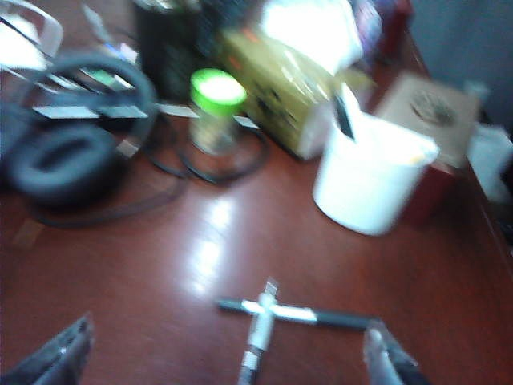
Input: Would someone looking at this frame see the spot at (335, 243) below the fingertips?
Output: no
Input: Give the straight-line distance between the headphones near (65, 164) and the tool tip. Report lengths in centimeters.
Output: 28.1
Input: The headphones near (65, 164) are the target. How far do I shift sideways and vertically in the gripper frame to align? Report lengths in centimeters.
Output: 17.7 left, then 3.4 down
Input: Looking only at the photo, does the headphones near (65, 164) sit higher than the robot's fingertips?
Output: yes
